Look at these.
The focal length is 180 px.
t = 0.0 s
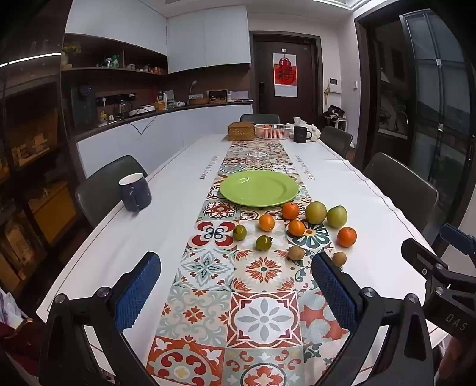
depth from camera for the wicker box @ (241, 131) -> About 42.4 in from the camera.
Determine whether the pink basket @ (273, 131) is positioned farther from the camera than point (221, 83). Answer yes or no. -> no
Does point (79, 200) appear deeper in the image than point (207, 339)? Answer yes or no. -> yes
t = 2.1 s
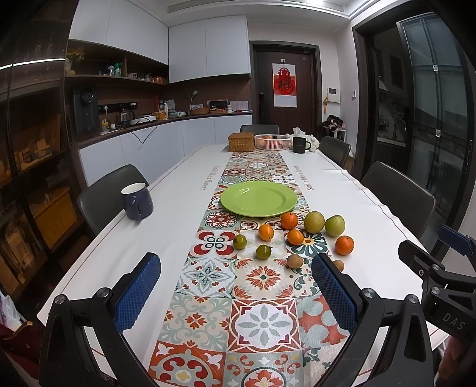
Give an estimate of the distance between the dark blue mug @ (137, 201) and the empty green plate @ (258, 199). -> About 13.8 in apart.
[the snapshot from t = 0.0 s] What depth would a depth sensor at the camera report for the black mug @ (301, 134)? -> It's roughly 40.2 in from the lens.
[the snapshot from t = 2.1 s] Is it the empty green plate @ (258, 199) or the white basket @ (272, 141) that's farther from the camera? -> The white basket is farther.
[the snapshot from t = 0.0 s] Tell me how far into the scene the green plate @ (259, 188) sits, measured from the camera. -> Maybe 20.8 in.
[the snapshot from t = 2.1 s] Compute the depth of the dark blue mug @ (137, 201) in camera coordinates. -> About 17.7 in from the camera.
